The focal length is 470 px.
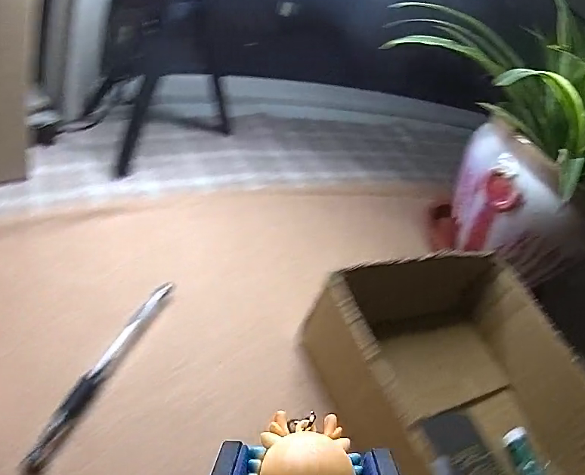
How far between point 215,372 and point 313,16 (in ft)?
1.56

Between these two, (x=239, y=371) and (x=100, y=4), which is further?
(x=100, y=4)

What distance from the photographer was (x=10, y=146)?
334mm

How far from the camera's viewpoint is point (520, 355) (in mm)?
330

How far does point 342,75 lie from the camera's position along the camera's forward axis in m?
0.64

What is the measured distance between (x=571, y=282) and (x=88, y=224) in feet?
1.77

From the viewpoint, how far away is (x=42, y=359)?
241mm

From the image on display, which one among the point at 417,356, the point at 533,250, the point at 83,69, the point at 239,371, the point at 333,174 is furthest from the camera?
the point at 333,174

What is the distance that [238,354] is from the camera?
11.34 inches

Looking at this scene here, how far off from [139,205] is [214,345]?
0.474 feet

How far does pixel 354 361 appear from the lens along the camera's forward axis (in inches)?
9.71

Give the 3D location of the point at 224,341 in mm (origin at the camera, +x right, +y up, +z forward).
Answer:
(-44, -66, 293)

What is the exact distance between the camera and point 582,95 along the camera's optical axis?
12.10 inches

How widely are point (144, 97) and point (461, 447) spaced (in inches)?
14.57

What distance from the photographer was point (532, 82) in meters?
0.34

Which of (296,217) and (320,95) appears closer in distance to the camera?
(296,217)

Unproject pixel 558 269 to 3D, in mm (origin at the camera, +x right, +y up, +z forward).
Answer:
(242, -20, 375)

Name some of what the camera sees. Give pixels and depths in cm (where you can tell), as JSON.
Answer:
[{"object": "pen", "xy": [94, 377], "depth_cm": 23.7}, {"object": "green tube", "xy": [527, 458], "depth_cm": 26.7}, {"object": "dark card", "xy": [477, 461], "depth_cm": 26.8}, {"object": "open box", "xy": [363, 303]}, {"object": "tan table", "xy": [153, 242], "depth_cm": 33.9}]
